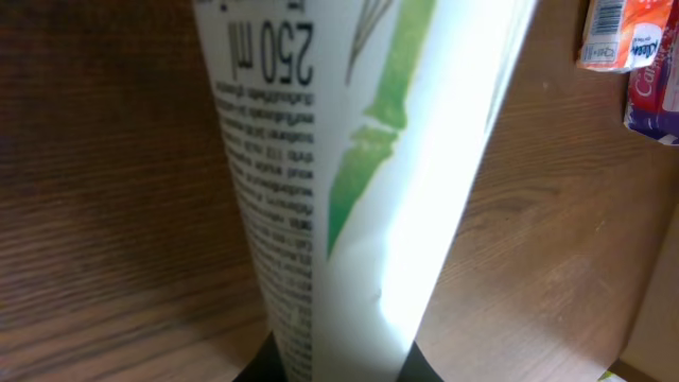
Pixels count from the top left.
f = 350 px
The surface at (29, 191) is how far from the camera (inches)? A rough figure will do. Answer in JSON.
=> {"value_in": 3}
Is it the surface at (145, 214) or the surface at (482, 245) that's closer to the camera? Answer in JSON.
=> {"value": "surface at (145, 214)"}
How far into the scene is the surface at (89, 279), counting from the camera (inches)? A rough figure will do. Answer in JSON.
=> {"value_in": 4}
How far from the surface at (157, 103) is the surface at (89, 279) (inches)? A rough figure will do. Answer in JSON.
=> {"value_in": 2}
